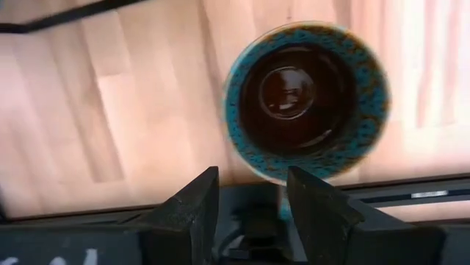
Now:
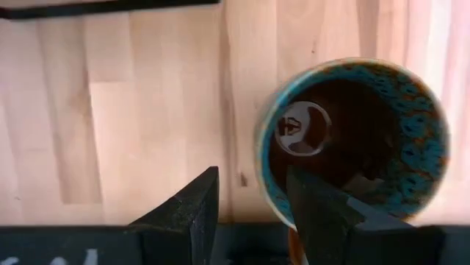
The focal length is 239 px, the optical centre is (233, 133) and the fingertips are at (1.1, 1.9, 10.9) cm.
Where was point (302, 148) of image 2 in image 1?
[291, 111]
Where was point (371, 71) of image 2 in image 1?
[312, 33]
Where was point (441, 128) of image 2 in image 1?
[380, 76]
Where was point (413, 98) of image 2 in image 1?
[353, 51]
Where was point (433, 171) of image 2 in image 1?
[379, 115]
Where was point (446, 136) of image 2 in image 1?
[384, 82]
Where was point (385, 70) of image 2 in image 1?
[322, 30]
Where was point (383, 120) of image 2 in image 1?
[344, 74]
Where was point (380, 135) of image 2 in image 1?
[345, 88]
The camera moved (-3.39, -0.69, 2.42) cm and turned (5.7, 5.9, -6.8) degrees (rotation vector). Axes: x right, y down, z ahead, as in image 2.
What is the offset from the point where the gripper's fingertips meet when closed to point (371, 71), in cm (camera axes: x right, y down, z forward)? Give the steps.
In image 1: (312, 33)
Lens distortion: small
Without the rotation = (312, 33) rotated by (-5.7, -5.9, 6.8) degrees = (293, 70)
Disparity in x = 293 − 371 = -78 px
Pixels from centre = 293 − 233 = 60 px
Depth = (focal length × move right − pixels from centre × move ahead) / disparity = (239 × (-3.39) − 60 × 2.42) / (-78) = (-810.21 − 145.2) / (-78) = -955.41 / (-78) = 12.2 cm
Right of the camera = (x − centre x) × depth / focal length = (371 − 233) × 12.2 / 239 = 7.0 cm
Down from the camera = (y − centre y) × depth / focal length = (71 − 133) × 12.2 / 239 = -3.2 cm
Offset = (right, down, depth) − fingertips = (7.0, -3.2, 12.2) − (1.1, 1.9, 10.9) = (5.9, -5.1, 1.3) cm
Would the fingertips close on that exact spot? no
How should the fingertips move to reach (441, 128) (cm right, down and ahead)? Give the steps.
In image 1: (380, 76)
Lens distortion: small
Without the rotation = (380, 76) rotated by (-5.7, -5.9, 6.8) degrees = (350, 118)
Disparity in x = 350 − 441 = -91 px
Pixels from centre = 350 − 233 = 117 px
Depth = (focal length × move right − pixels from centre × move ahead) / disparity = (239 × (-3.39) − 117 × 2.42) / (-91) = (-810.21 − 283.14) / (-91) = -1093.35 / (-91) = 12.0 cm
Right of the camera ≈ 10.6 cm
Down from the camera ≈ -0.3 cm
Offset = (right, down, depth) − fingertips = (10.6, -0.3, 12.0) − (1.1, 1.9, 10.9) = (9.5, -2.2, 1.1) cm
Would the fingertips close on that exact spot? no
